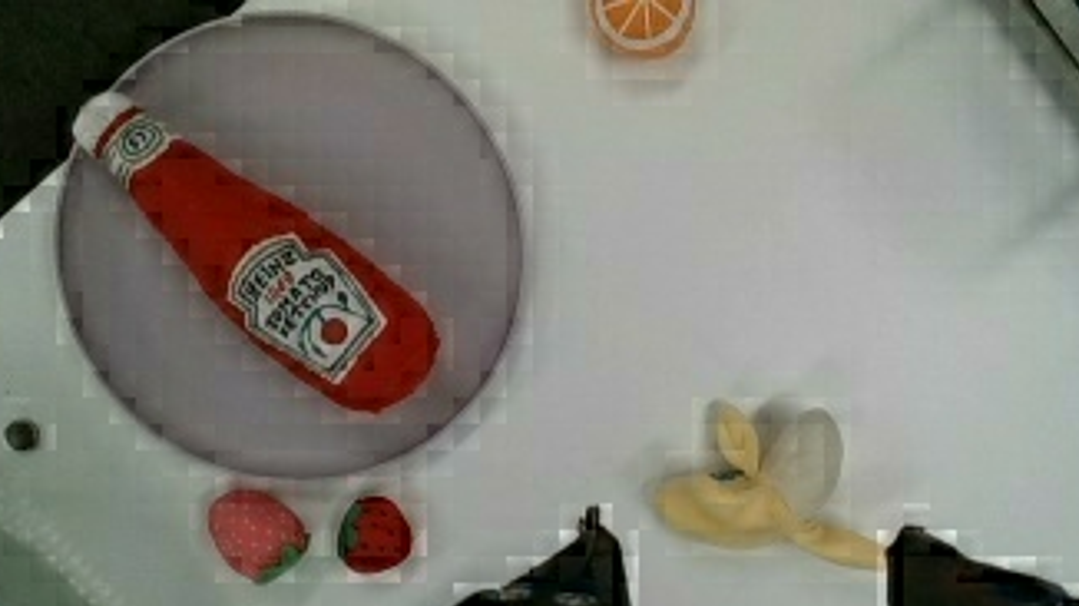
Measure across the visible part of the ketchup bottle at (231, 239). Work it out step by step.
Actual size ≈ 22.2 cm
Edge pixels: (78, 120), (417, 384)
Size in the image = √((417 − 78)² + (384 − 120)²) = 430 px
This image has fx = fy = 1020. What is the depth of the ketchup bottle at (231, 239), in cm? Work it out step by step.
Distance from the camera = focal length × actual size / size in the image = 1020 × 22.2 / 430 = 52.7 cm
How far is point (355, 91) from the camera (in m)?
0.559
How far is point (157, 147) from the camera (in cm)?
51.7
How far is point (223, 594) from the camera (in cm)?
55.6
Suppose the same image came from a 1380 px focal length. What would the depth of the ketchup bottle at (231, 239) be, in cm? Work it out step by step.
Distance from the camera = focal length × actual size / size in the image = 1380 × 22.2 / 430 = 71.2 cm
